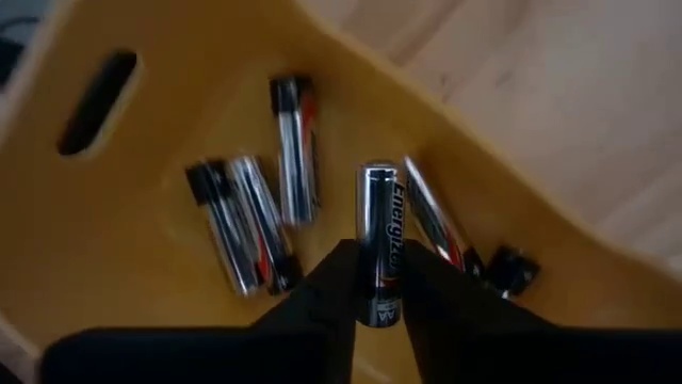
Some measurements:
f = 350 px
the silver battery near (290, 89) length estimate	5 cm
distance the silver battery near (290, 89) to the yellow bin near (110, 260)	7 cm
